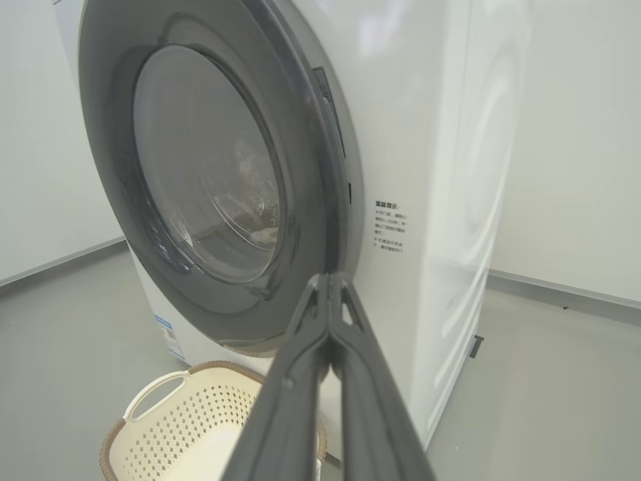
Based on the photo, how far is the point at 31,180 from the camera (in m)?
1.096

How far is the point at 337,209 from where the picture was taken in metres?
0.277

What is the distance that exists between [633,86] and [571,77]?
0.384ft

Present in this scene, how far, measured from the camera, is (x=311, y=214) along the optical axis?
296mm

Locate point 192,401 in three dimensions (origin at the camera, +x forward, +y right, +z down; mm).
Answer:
(567, -216, 273)

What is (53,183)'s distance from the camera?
45.18 inches

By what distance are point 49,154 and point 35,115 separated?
125mm

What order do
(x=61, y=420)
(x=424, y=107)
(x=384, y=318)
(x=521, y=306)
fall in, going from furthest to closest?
(x=521, y=306) → (x=61, y=420) → (x=384, y=318) → (x=424, y=107)

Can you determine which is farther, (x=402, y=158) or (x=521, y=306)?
(x=521, y=306)

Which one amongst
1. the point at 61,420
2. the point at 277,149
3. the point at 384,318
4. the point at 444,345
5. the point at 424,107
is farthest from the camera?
the point at 61,420

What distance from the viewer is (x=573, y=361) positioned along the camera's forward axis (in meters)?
0.700

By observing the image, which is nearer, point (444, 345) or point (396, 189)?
point (396, 189)

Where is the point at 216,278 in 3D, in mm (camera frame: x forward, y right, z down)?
(492, -151, 57)

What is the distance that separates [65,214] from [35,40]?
561mm

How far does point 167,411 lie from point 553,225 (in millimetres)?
916

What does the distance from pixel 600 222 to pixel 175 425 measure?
0.977 metres

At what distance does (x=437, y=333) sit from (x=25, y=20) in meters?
1.409

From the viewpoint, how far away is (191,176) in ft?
1.715

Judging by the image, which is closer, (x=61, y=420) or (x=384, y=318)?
(x=384, y=318)

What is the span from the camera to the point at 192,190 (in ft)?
1.747

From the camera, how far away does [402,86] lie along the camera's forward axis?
0.806ft

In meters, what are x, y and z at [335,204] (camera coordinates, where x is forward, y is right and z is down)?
(0.276, 0.013, -0.030)

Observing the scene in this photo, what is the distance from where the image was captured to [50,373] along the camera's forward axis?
0.780m
